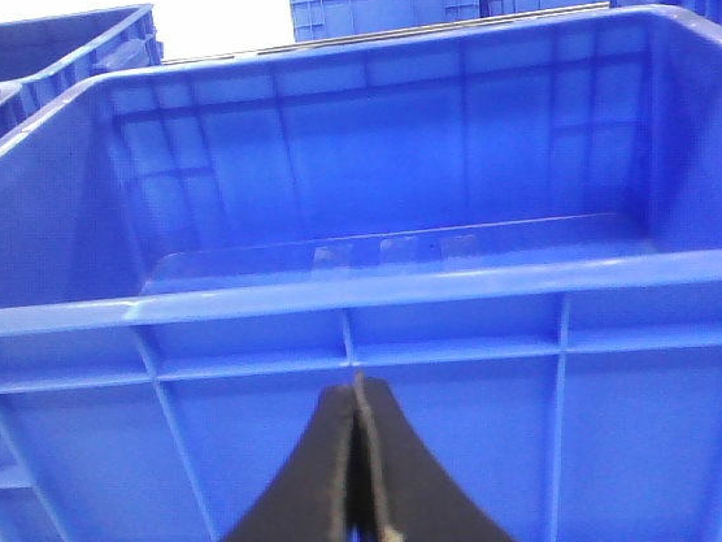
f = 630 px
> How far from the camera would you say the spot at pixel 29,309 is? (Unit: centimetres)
Somewhere near 21 centimetres.
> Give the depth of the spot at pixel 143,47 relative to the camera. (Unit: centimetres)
69 centimetres or so.
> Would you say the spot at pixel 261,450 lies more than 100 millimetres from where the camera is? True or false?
true
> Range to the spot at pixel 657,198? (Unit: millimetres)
The spot at pixel 657,198 sits about 452 millimetres away.
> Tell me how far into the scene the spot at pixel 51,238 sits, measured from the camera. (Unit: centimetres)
The spot at pixel 51,238 sits about 39 centimetres away.
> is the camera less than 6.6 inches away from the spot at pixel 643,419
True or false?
false
